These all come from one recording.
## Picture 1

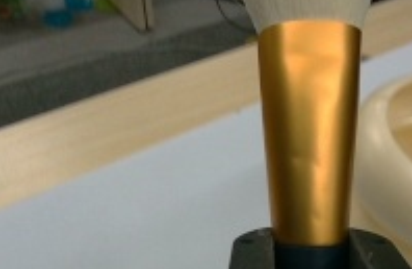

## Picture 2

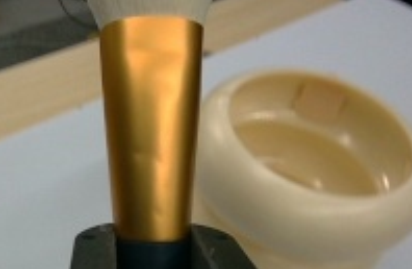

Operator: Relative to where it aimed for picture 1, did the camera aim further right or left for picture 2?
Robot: Right
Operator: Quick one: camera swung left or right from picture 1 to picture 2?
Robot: Right
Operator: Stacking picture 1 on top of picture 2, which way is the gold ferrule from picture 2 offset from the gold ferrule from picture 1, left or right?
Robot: Left
